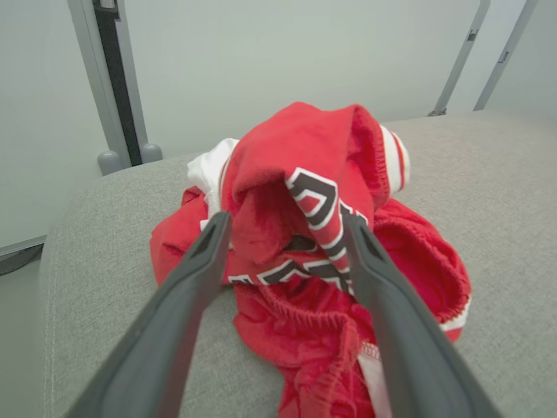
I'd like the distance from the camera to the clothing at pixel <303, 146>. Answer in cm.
Looks like 12.8 cm.

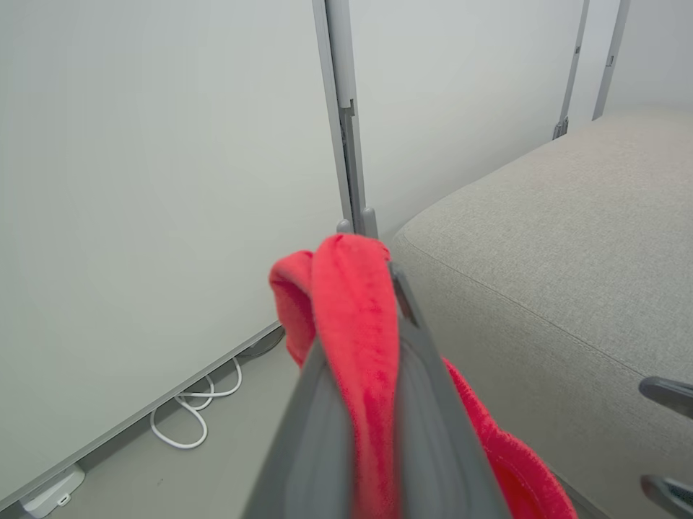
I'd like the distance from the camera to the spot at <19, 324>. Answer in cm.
Looks like 52.1 cm.

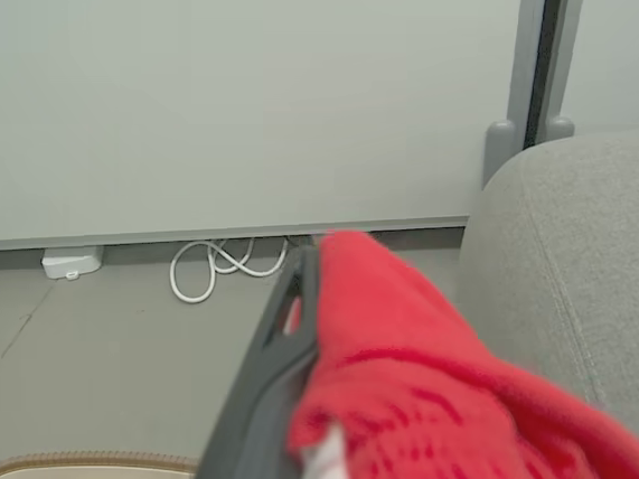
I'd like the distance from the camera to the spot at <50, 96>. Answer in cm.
Looks like 76.0 cm.

